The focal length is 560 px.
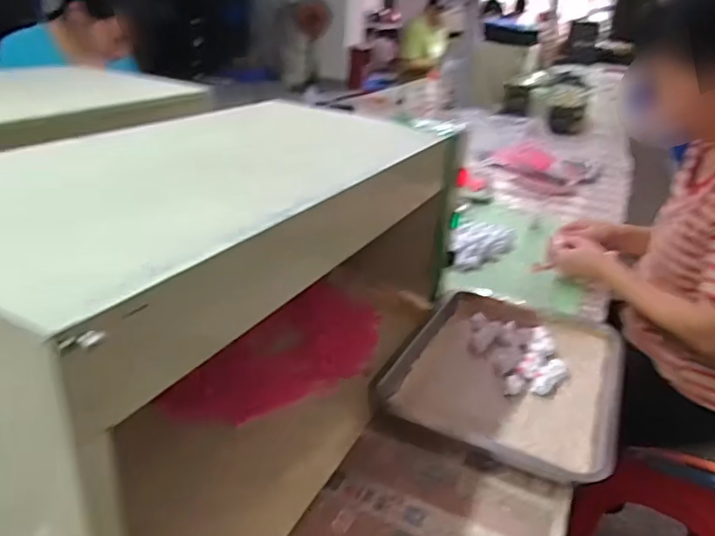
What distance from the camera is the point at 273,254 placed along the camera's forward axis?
63.6cm

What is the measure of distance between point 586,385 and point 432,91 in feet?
4.950

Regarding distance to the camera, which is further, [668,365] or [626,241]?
[626,241]

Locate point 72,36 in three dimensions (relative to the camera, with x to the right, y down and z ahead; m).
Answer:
(-0.676, -0.550, 1.346)

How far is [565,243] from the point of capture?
3.255ft

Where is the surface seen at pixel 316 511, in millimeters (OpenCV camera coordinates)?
(-38, 228, 522)

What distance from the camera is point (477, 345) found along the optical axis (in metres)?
0.787

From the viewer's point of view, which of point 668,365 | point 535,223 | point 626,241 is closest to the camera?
point 668,365

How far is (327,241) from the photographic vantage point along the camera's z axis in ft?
2.232

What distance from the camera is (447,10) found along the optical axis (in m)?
1.886

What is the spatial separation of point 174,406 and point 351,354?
257mm

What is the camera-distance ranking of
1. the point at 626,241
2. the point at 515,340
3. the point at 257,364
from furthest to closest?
the point at 626,241 → the point at 515,340 → the point at 257,364

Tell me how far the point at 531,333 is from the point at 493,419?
0.200m

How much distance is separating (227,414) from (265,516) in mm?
143

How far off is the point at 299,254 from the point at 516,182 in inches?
41.95

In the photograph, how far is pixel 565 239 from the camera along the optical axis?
99.6 cm

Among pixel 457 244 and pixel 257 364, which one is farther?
pixel 457 244

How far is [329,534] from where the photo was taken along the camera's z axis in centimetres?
50.2

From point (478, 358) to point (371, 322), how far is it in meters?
0.159

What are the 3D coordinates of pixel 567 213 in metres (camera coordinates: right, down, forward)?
(0.540, -0.140, 1.403)

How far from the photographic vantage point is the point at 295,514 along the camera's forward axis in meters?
0.513

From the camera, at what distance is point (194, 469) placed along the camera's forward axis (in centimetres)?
57.3

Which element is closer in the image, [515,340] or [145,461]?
[145,461]
